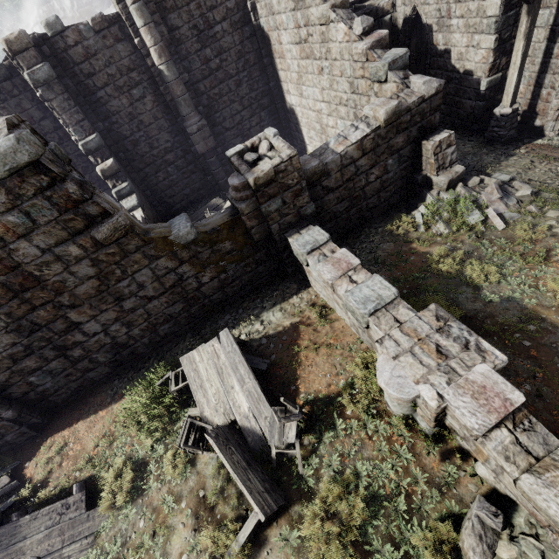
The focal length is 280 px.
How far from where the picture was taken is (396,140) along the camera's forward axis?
789 cm

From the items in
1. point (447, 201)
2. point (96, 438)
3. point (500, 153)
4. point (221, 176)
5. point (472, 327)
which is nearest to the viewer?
point (472, 327)

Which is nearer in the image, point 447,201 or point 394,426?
point 394,426

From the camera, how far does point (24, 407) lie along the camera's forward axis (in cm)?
747

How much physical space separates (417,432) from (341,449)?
1.35 metres

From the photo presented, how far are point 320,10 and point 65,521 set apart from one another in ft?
48.0

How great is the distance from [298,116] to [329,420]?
44.8 feet

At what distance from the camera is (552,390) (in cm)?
463

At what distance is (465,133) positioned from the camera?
37.7 ft

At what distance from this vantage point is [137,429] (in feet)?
22.0

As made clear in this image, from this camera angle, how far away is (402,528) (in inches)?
160

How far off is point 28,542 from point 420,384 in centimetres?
769

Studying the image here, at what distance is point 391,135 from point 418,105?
0.99 metres

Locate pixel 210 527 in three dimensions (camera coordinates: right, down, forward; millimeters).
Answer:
(-1207, 4320, 4859)

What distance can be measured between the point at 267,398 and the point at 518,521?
13.3 ft

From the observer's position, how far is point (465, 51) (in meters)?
10.2

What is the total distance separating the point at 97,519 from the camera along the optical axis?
5.42 metres

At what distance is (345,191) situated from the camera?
26.9ft

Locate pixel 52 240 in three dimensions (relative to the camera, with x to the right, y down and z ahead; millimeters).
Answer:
(-4603, -789, 5676)

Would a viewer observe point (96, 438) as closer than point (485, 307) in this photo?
No

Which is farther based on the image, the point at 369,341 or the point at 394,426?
the point at 369,341

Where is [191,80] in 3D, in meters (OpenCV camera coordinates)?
(-4.00, -9.05, 12.73)

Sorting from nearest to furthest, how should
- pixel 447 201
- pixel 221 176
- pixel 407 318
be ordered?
pixel 407 318, pixel 447 201, pixel 221 176
